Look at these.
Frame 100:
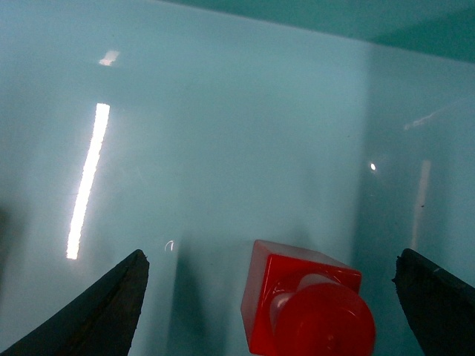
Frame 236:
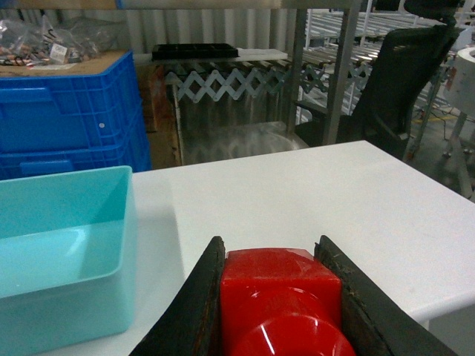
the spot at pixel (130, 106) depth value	84 centimeters
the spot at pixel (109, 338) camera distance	34 centimeters
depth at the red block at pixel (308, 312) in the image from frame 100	7 centimeters
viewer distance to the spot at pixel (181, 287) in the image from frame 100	12 centimeters
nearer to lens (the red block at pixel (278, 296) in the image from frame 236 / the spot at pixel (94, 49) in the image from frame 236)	the red block at pixel (278, 296) in the image from frame 236
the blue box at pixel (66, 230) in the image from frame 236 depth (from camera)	49 centimeters
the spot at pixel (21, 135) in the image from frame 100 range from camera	12 centimeters
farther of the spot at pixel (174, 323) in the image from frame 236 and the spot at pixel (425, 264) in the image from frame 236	the spot at pixel (425, 264) in the image from frame 236
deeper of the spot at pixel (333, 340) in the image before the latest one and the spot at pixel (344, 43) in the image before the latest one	the spot at pixel (344, 43) in the image before the latest one
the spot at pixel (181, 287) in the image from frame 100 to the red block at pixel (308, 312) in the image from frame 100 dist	6 centimeters
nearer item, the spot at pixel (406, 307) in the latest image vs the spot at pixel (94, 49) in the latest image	the spot at pixel (406, 307) in the latest image
